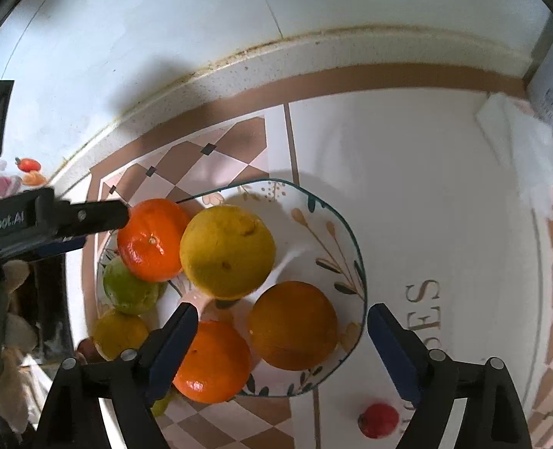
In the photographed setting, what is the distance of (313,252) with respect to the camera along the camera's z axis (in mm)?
163

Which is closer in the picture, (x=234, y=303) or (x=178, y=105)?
(x=234, y=303)

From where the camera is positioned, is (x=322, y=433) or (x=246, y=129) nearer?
(x=322, y=433)

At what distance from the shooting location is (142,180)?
0.810 feet

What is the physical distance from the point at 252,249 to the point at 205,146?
0.478 ft

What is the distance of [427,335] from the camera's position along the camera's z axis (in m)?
0.136

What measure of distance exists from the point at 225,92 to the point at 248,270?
195 millimetres

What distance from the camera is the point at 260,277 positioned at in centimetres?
13.6

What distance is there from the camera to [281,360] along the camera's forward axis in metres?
0.111

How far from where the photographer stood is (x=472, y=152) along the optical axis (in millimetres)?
147

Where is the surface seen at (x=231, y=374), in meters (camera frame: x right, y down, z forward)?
(-0.028, 0.092, 0.123)

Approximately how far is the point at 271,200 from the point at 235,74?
0.460ft

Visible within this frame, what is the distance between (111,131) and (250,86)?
186 millimetres

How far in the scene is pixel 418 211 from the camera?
15.6 centimetres

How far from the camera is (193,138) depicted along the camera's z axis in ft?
0.764

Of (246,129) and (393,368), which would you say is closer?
(393,368)

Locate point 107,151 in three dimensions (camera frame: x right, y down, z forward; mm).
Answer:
(-247, -112, 270)

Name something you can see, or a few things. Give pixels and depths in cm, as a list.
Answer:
- floral plate (333, 226): 14.8 cm
- large yellow citrus (227, 251): 12.5 cm
- checkered countertop mat (221, 433): 16.5 cm
- bright orange mandarin (150, 239): 14.6 cm
- dull orange round fruit (293, 325): 11.2 cm
- small red fruit (379, 420): 11.3 cm
